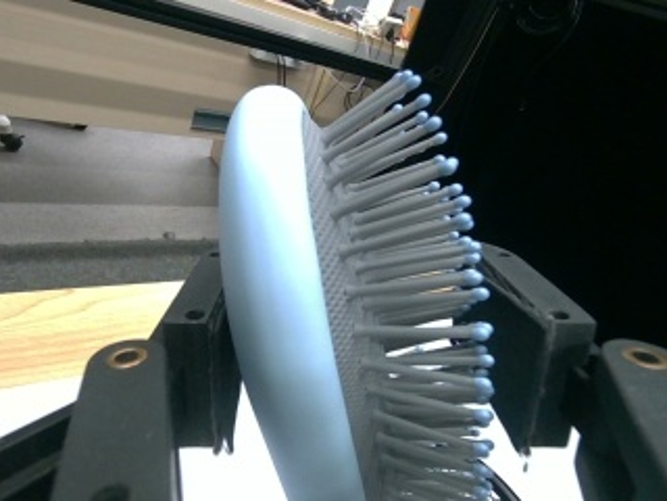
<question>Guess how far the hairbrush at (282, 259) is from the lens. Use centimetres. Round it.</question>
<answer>~7 cm</answer>
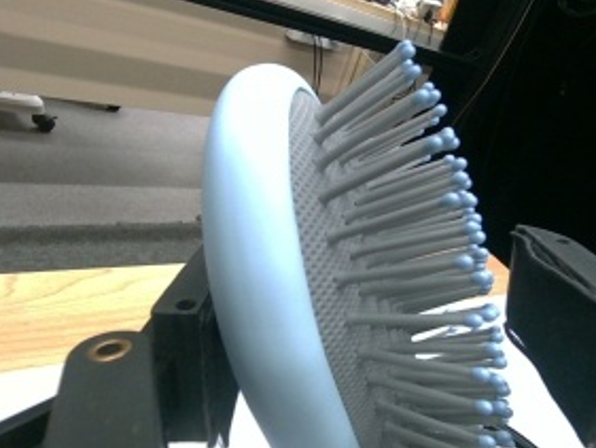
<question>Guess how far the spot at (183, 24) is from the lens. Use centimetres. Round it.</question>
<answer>~117 cm</answer>
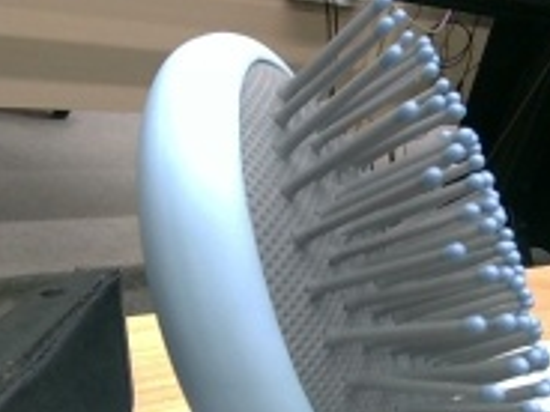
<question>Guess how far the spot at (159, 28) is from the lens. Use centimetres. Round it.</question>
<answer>~128 cm</answer>
